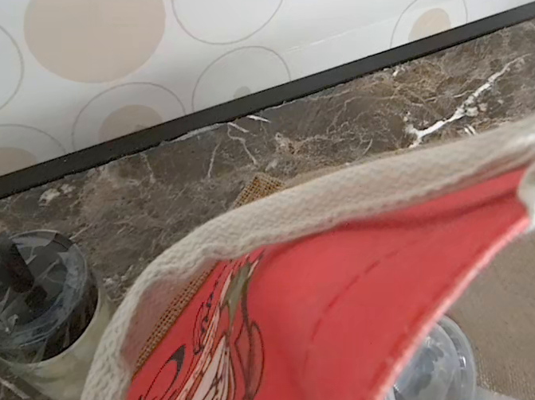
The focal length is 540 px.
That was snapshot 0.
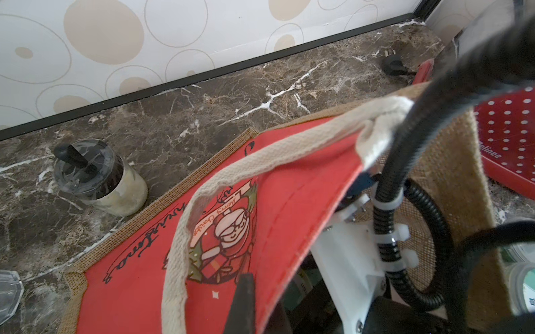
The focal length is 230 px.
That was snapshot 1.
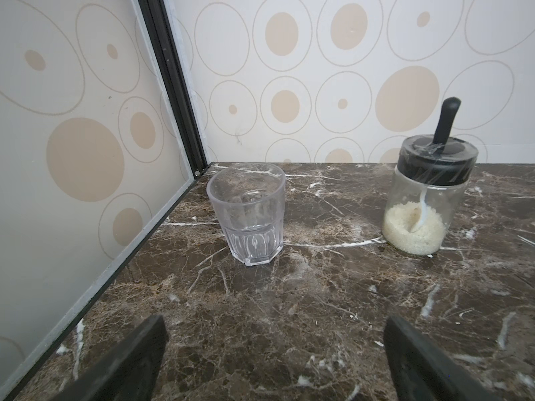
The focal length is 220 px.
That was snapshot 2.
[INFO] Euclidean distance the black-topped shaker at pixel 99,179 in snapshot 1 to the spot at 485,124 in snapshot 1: 545 millimetres
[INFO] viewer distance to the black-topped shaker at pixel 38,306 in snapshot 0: 296 millimetres
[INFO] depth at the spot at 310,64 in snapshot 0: 540 millimetres
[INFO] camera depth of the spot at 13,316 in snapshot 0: 294 millimetres
